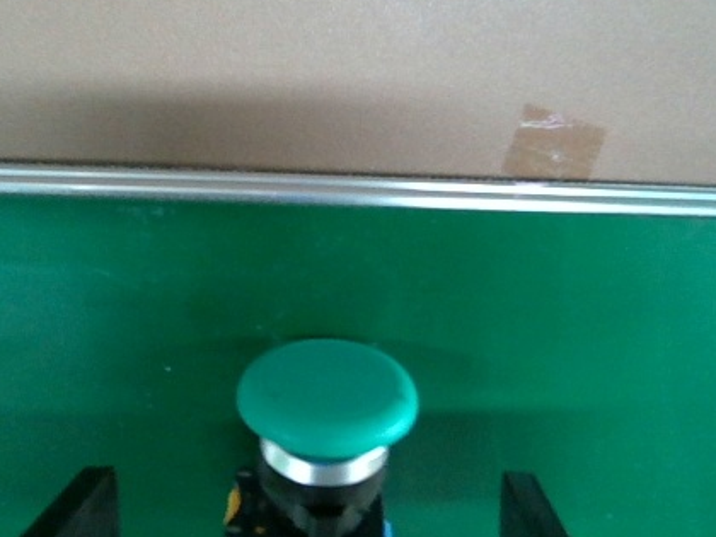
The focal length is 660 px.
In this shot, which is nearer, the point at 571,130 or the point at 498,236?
the point at 498,236

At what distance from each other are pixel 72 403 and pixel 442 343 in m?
0.091

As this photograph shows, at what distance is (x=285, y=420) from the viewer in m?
0.142

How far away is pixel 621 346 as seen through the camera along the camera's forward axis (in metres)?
0.163

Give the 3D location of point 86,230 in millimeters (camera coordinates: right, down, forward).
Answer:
(-61, -8, 146)

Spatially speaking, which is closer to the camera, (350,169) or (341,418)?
(341,418)

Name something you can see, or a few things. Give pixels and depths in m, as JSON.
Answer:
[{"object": "green button", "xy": [324, 403], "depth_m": 0.145}]

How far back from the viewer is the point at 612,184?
0.220 metres

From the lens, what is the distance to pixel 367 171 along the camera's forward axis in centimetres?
21.5

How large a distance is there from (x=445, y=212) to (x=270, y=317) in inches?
1.88

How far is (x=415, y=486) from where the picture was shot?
0.573ft

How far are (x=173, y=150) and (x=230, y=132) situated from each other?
0.064 ft

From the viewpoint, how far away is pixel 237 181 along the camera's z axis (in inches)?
5.91

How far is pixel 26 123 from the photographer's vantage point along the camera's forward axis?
204 millimetres

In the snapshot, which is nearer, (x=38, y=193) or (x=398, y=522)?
(x=38, y=193)

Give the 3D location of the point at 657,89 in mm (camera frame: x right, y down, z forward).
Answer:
(96, -58, 209)

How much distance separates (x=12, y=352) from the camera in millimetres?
156

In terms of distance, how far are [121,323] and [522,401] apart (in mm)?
100
